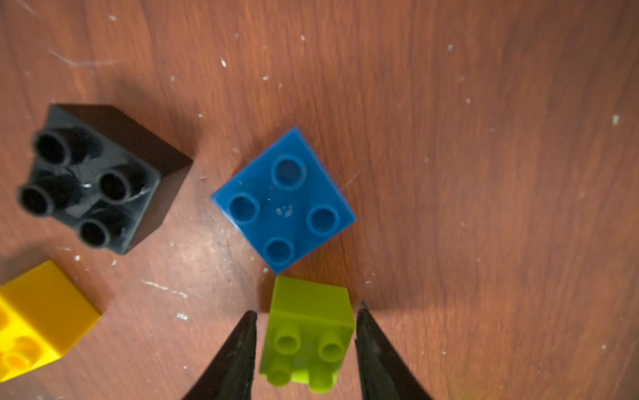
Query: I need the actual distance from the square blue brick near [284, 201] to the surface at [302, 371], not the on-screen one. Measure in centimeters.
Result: 6.0 centimeters.
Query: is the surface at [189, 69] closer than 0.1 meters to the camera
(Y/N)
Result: Y.
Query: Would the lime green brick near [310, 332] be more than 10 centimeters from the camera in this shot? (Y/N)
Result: N.
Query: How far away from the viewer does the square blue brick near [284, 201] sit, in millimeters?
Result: 70 millimeters.
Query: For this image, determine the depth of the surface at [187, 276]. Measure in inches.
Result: 3.6 inches.
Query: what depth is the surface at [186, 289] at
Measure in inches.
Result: 3.7 inches.
